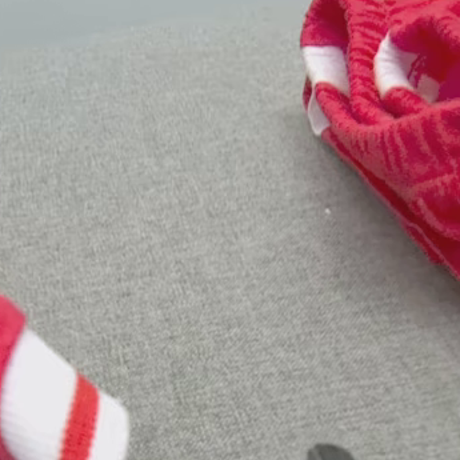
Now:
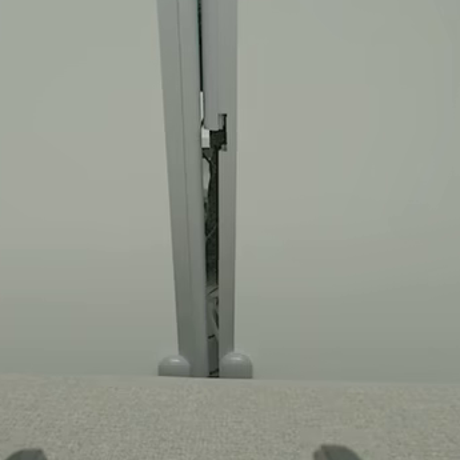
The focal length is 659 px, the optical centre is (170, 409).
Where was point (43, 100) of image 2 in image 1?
out of view
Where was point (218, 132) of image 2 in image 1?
out of view
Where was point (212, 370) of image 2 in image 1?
out of view
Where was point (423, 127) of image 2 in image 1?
out of view
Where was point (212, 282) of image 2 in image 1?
out of view
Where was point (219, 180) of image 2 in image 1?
out of view
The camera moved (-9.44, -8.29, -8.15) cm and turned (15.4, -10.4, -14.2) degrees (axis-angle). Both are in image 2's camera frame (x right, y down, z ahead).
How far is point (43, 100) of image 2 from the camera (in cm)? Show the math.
Same point in image 1: out of view, so can't triangulate
Estimated depth: about 65.2 cm
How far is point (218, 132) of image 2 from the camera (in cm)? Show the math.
Same point in image 1: out of view, so can't triangulate
Estimated depth: about 65.6 cm
